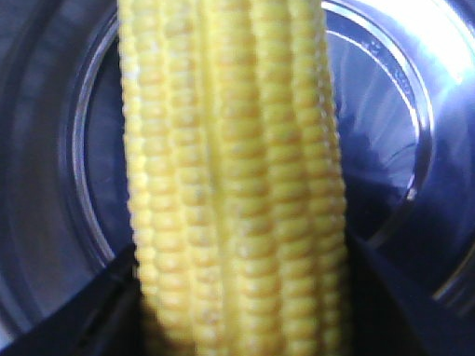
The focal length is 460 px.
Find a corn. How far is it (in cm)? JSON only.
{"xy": [237, 203], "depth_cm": 8.7}
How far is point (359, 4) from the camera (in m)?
0.199
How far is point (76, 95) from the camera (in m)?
0.194
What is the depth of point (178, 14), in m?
0.089
